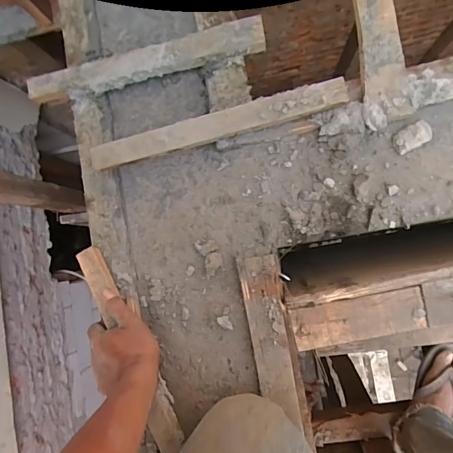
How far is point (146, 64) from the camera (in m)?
0.52
